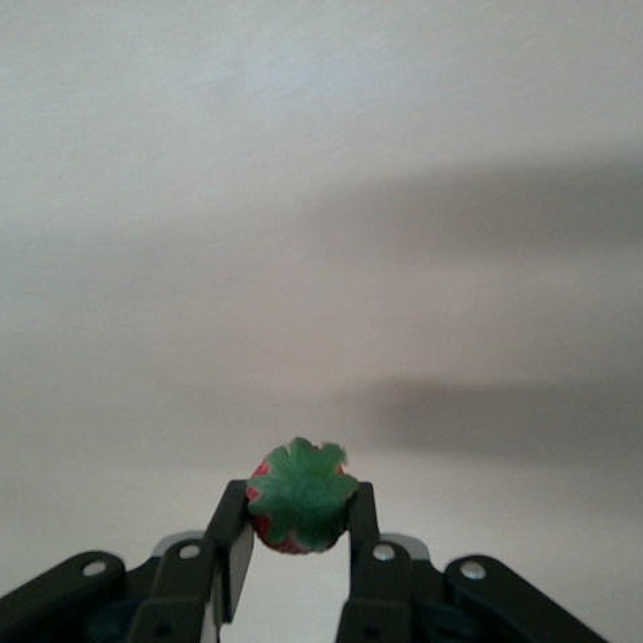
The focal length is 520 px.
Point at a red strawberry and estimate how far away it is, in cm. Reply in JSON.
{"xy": [299, 489], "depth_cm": 13.9}
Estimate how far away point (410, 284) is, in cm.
19.4
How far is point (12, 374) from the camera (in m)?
0.244
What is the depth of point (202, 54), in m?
0.177
